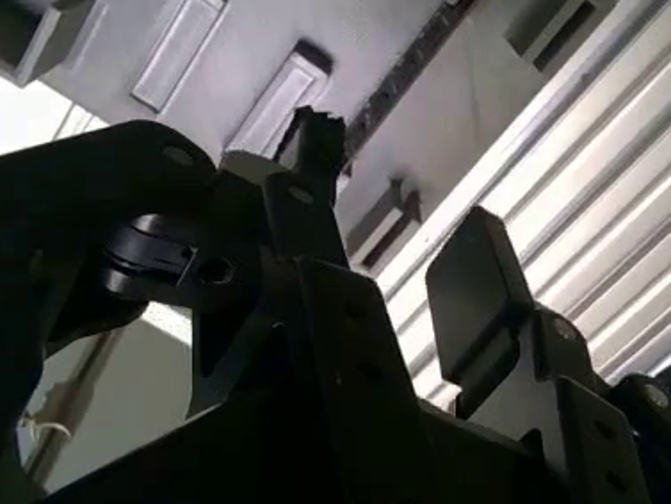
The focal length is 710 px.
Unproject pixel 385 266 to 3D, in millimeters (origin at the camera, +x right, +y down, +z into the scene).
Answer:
(22, 6, 308)

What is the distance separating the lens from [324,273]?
0.312 ft

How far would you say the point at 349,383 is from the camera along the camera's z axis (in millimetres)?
77

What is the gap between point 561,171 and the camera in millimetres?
302

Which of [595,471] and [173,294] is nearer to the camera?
[595,471]

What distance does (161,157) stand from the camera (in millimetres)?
104

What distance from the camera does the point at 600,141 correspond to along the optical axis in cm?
29.4

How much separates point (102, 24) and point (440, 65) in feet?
0.431

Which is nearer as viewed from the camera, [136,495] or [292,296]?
[136,495]

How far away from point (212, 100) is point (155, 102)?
0.022m

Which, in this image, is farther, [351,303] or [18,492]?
[351,303]

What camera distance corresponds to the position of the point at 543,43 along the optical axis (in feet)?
0.807

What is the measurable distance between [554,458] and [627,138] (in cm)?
23.9

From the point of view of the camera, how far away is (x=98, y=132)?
10.4cm

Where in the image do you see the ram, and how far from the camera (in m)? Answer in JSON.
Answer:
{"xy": [397, 68], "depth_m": 0.273}

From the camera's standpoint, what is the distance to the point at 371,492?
6.6cm

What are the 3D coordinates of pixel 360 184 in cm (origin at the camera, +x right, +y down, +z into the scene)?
(1.1, -2.9, 29.9)
